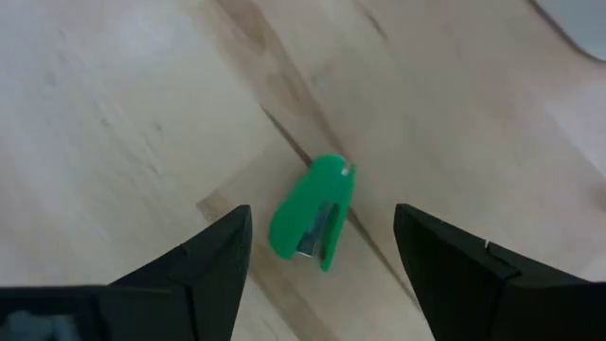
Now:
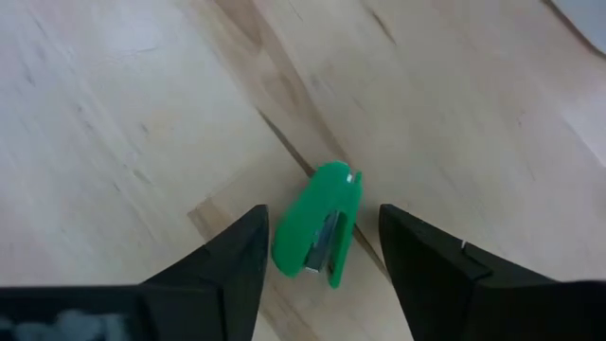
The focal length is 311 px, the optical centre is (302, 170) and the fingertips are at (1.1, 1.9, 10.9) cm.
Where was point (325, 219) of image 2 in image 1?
[319, 208]
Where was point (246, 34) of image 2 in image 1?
[251, 36]
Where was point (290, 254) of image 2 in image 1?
[285, 239]
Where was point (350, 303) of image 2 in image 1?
[347, 284]
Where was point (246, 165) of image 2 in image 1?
[250, 157]
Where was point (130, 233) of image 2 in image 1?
[144, 221]
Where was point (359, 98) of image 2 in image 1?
[355, 96]
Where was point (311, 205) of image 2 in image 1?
[309, 192]
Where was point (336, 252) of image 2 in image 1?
[327, 240]
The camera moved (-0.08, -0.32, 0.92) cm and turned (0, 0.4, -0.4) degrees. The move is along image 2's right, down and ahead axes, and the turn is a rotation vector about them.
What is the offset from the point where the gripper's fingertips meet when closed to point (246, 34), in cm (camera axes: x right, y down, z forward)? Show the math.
Same point in image 1: (251, 36)
Lens distortion: small
Without the rotation = (251, 36) rotated by (0, -0.4, 0.4) degrees = (250, 35)
Disparity in x = 250 − 246 = 4 px, too small to triangulate
Depth by eye ≈ 11.3 cm
Right of the camera = (x − centre x) × depth / focal length = (246 − 302) × 11.3 / 311 = -2.0 cm
Down from the camera = (y − centre y) × depth / focal length = (34 − 170) × 11.3 / 311 = -4.9 cm
From the fingertips = (right, down, depth) − fingertips = (-2.0, -4.9, 11.3) − (1.1, 1.9, 10.9) = (-3.1, -6.8, 0.4) cm
Would the fingertips close on that exact spot? no
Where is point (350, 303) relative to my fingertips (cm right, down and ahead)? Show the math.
Same point in image 1: (347, 284)
Lens distortion: small
Without the rotation = (347, 284) rotated by (0, -0.4, 0.4) degrees = (344, 284)
Disparity in y = 284 − 303 = -19 px
Pixels from centre = 284 − 170 = 114 px
Depth = (focal length × move down − pixels from centre × move ahead) / disparity = (311 × (-0.32) − 114 × 0.92) / (-19) = (-99.52 − 104.88) / (-19) = -204.4 / (-19) = 10.8 cm
Right of the camera = (x − centre x) × depth / focal length = (350 − 302) × 10.8 / 311 = 1.7 cm
Down from the camera = (y − centre y) × depth / focal length = (303 − 170) × 10.8 / 311 = 4.6 cm
From the fingertips = (right, down, depth) − fingertips = (1.7, 4.6, 10.8) − (1.1, 1.9, 10.9) = (0.6, 2.7, -0.1) cm
Would the fingertips close on that exact spot? no
